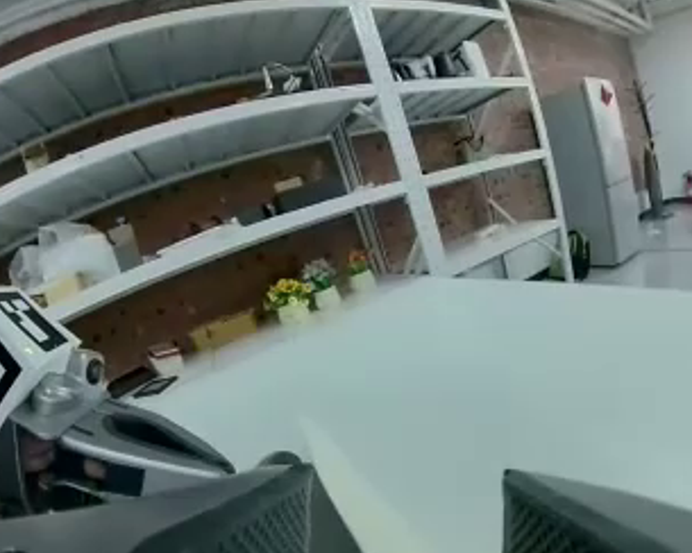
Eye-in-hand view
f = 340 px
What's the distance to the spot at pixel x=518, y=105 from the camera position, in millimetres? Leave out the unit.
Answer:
2544
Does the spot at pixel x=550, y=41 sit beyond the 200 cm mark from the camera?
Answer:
Yes.
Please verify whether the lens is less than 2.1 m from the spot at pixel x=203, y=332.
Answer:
Yes.
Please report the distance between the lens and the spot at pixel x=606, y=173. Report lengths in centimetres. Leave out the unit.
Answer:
211.2
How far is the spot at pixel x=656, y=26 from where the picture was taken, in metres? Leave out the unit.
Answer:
2.902
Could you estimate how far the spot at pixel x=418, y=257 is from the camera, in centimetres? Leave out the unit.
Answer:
160.6
